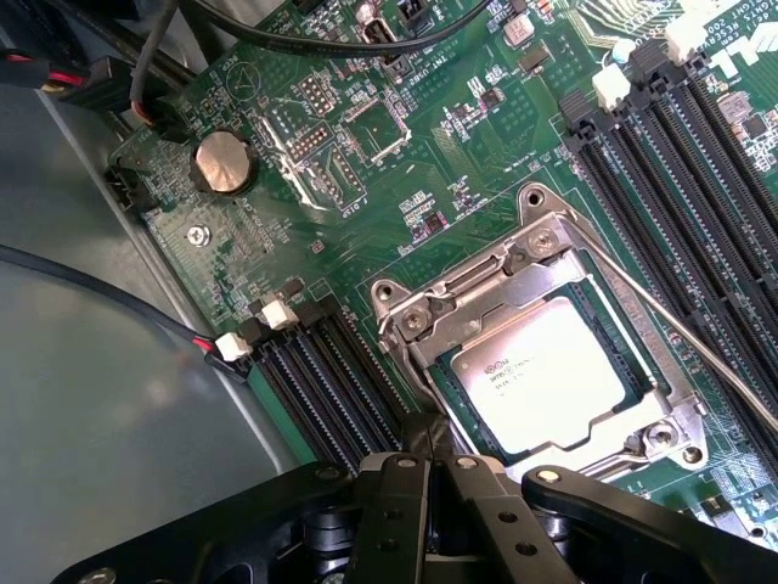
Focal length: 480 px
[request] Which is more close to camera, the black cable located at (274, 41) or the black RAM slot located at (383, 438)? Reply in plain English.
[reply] The black cable is closer.
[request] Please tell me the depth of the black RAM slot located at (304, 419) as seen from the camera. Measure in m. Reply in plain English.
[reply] 0.171 meters, roughly.
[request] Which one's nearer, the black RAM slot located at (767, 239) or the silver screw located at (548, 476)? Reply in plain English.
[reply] The silver screw is nearer.
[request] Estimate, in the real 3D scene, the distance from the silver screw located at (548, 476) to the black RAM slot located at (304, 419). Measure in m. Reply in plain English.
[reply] I'd say 0.094 meters.
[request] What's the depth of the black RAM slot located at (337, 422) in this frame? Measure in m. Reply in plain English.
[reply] About 0.169 meters.
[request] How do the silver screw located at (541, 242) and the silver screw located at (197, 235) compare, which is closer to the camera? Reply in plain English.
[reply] Going with the silver screw located at (541, 242).
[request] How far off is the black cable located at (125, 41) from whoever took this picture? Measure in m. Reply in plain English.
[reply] I'd say 0.169 meters.
